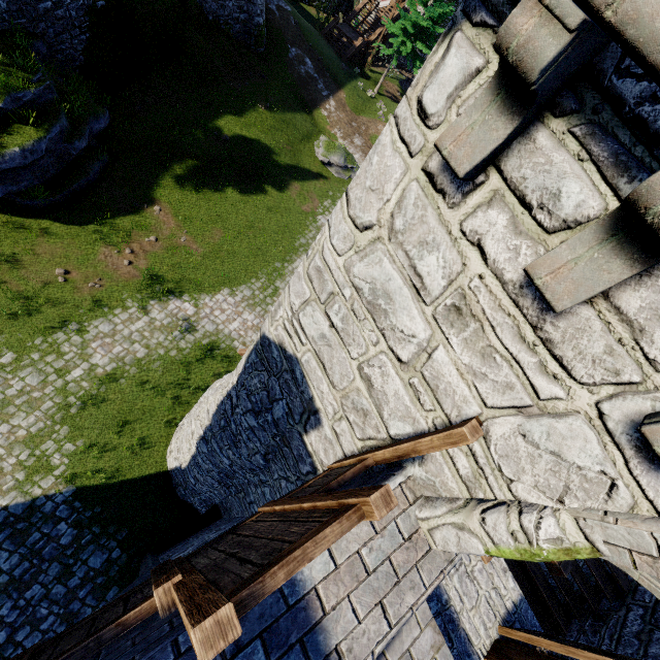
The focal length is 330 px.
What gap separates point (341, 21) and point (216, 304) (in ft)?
132

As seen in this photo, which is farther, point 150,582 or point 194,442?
point 194,442

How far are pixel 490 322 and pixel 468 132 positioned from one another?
4.04 feet

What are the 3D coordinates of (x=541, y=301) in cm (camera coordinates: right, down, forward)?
(132, -18, 206)

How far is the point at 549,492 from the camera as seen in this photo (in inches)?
91.0

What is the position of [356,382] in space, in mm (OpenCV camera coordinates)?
(299, 591, 3746)

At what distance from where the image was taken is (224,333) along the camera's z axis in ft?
49.4

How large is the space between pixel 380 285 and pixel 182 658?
302 centimetres

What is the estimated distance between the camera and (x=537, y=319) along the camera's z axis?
2100 mm

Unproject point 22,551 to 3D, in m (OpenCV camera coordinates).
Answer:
(-8.73, 6.27, 9.36)

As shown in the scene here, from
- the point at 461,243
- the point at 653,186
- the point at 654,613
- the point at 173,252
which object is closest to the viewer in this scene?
the point at 653,186

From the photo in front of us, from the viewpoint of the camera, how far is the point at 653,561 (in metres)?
1.86

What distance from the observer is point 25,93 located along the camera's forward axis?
12.1 metres

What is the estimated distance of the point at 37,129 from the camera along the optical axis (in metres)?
12.2

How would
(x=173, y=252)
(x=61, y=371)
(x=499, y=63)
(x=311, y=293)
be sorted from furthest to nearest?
(x=173, y=252)
(x=61, y=371)
(x=311, y=293)
(x=499, y=63)

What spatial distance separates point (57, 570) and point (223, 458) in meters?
6.73

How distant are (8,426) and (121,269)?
6933 millimetres

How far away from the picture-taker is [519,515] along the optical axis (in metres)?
2.39

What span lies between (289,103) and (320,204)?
29.7 ft

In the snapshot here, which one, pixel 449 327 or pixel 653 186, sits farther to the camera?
pixel 449 327

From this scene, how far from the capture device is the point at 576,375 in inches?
78.9

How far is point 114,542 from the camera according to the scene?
405 inches

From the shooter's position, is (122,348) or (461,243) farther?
(122,348)
